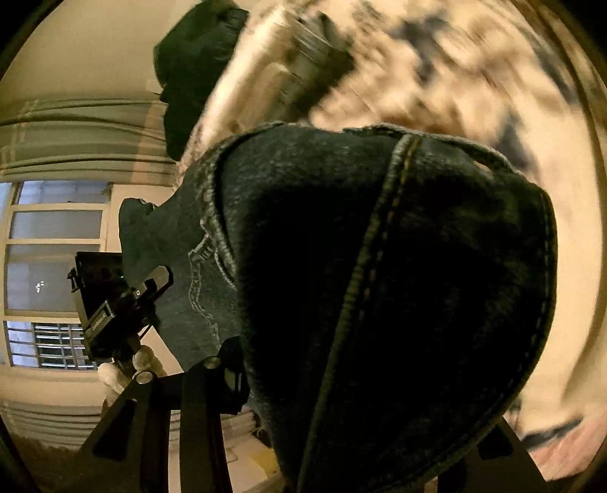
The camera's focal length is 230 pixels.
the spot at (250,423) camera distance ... 2.00m
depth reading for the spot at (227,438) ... 1.80m
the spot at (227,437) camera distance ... 1.80m
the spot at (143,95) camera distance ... 1.64m
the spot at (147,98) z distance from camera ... 1.68m
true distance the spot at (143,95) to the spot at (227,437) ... 3.83m
